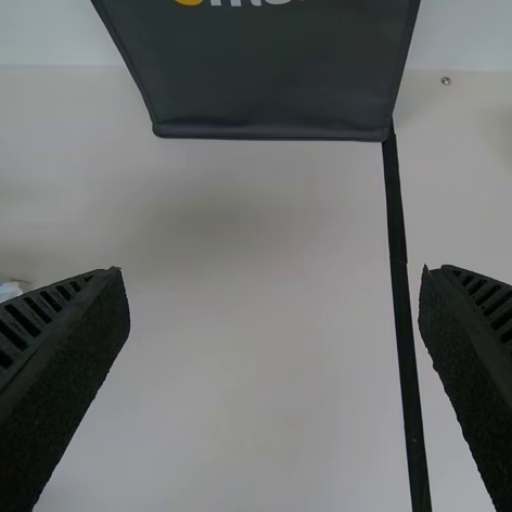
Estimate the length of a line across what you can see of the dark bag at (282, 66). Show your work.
True size ≈ 29.0 cm
Edge pixels: (128, 66), (404, 66)
Apparent size = 404 − 128 = 276 px
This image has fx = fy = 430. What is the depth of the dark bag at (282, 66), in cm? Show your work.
Distance from the camera = focal length × true size / apparent size = 430 × 29.0 / 276 = 45.2 cm
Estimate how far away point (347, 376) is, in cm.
42.2
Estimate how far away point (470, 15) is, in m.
0.52
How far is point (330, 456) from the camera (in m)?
0.39
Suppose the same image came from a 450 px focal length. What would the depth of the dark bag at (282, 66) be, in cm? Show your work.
Distance from the camera = focal length × true size / apparent size = 450 × 29.0 / 276 = 47.3 cm
